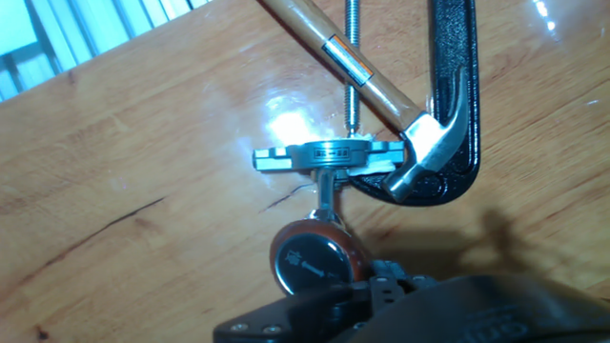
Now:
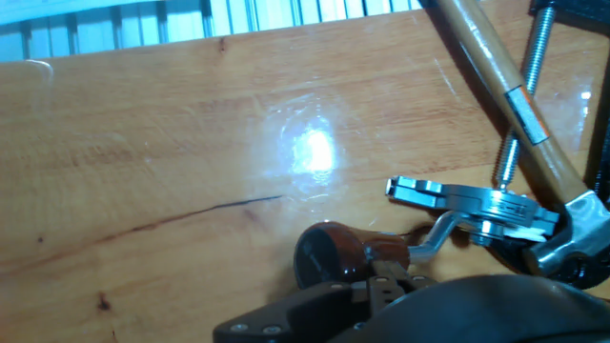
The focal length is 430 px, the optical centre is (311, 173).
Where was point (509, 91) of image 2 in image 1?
[325, 44]
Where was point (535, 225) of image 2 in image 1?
[381, 158]
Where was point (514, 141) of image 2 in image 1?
[350, 87]
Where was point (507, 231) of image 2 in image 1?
[358, 170]
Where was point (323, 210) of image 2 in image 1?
[206, 198]
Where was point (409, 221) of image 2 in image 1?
[285, 185]
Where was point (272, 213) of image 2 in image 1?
[161, 216]
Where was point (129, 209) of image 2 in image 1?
[37, 247]
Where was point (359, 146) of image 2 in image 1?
[221, 131]
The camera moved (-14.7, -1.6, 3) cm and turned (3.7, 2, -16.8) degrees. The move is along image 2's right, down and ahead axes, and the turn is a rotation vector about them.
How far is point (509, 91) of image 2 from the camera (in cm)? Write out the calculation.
Same point in image 1: (325, 44)
Lens distortion: small
Without the rotation = (325, 44) rotated by (-3.7, -2, 16.8) degrees = (342, 81)
Parallax in x = 342 - 509 = -167 px
Pixels from centre = 342 - 311 = 31 px
Depth = (focal length * move right - pixels from centre * move ahead) / parallax = (430 * (-14.7) - 31 * 3) / (-167) = (-6321 - 93) / (-167) = -6414 / (-167) = 38.4 cm
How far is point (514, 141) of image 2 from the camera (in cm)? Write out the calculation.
Same point in image 1: (350, 87)
Lens distortion: small
Without the rotation = (350, 87) rotated by (-3.7, -2, 16.8) degrees = (354, 128)
Parallax in x = 354 - 514 = -160 px
Pixels from centre = 354 - 311 = 43 px
Depth = (focal length * move right - pixels from centre * move ahead) / parallax = (430 * (-14.7) - 43 * 3) / (-160) = (-6321 - 129) / (-160) = -6450 / (-160) = 40.3 cm
